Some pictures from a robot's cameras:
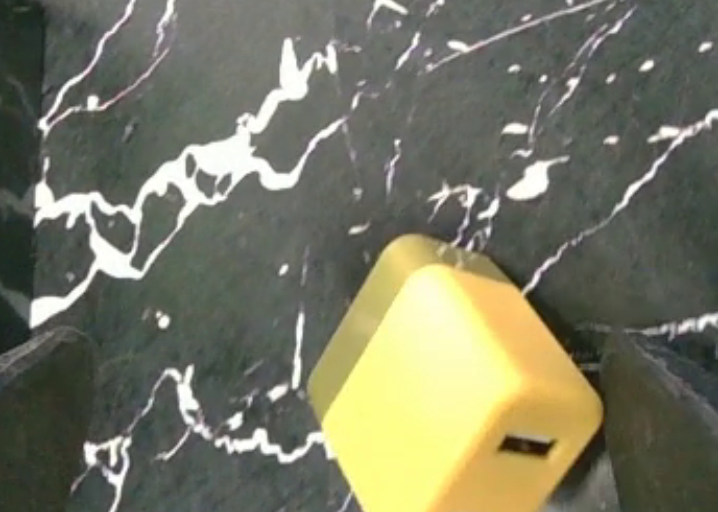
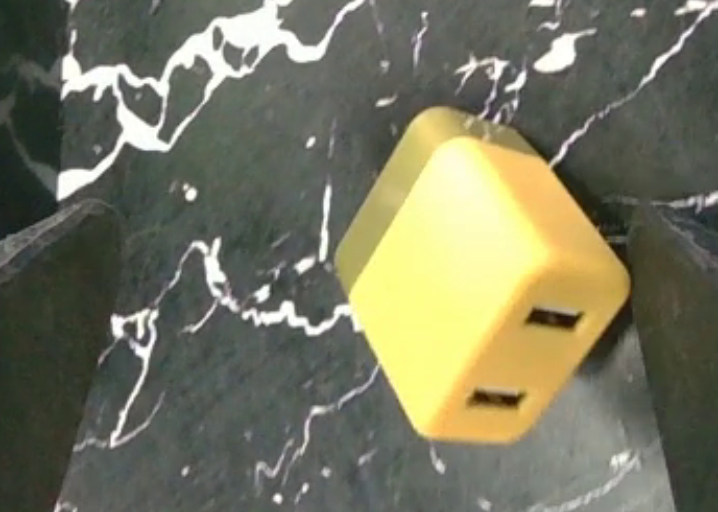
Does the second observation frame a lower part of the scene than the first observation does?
yes
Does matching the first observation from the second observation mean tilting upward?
yes
